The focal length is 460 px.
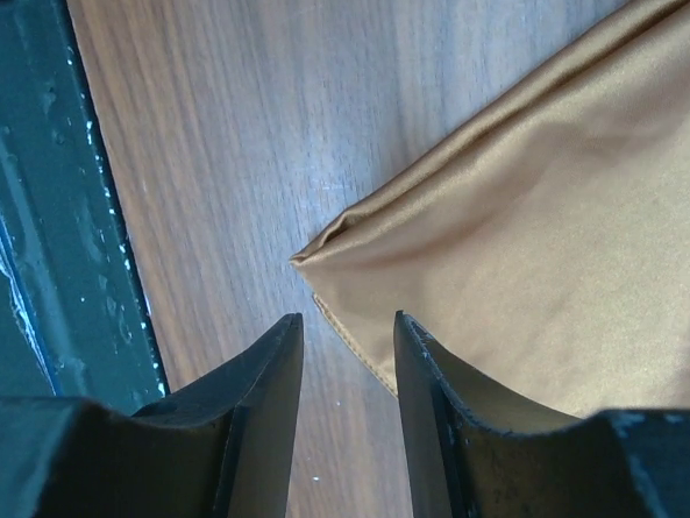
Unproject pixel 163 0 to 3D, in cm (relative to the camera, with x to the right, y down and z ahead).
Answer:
(-7.2, -10.3, 18.4)

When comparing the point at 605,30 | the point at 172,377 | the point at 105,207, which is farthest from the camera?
the point at 172,377

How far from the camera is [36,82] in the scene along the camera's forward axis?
19.9cm

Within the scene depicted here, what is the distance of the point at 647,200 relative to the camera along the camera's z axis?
175 mm

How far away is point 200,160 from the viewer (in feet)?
0.656

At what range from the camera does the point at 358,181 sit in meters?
0.191

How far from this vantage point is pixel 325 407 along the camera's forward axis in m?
0.225

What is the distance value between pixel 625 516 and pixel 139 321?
231mm

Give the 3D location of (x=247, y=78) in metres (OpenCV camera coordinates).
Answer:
(-0.040, -0.073, 0.187)

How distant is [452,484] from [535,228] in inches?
5.57

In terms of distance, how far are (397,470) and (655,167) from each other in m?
0.178

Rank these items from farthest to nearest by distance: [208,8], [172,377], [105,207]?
[172,377]
[105,207]
[208,8]

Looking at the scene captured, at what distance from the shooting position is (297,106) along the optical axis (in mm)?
187

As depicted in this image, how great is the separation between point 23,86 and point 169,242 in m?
0.090

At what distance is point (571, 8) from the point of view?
162mm

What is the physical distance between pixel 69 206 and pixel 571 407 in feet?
0.816

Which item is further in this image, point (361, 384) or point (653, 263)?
point (361, 384)

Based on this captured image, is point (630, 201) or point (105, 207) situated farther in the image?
point (105, 207)

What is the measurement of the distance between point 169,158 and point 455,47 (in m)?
0.127

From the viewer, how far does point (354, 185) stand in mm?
192

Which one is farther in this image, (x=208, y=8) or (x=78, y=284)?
(x=78, y=284)

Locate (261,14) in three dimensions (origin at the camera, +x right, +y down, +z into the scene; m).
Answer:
(-0.033, -0.095, 0.179)

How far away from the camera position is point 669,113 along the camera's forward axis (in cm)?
16.6
